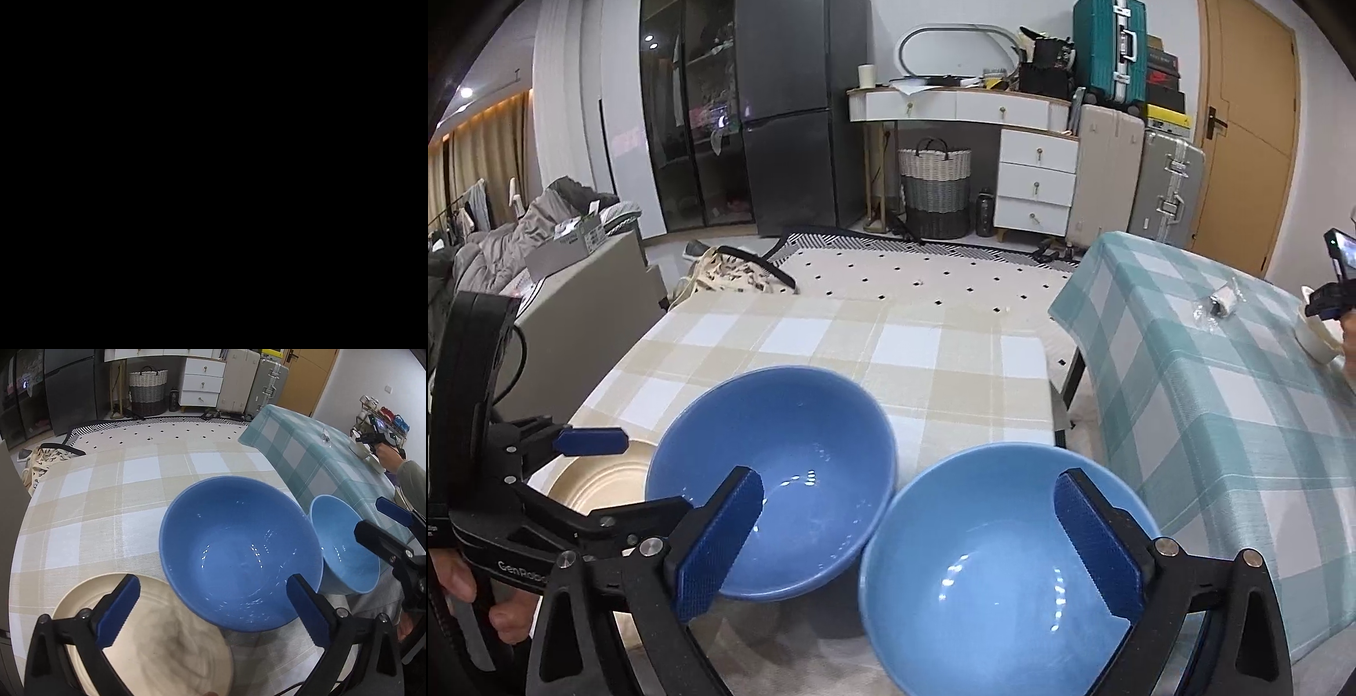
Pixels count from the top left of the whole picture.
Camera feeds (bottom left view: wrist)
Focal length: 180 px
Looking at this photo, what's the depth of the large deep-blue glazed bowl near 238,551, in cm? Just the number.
22.6
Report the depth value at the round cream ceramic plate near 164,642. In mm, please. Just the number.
156
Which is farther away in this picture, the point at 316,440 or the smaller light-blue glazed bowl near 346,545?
point at 316,440
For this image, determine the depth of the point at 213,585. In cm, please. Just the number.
19.3
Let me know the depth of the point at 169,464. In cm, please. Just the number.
34.2
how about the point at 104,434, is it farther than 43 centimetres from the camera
Yes
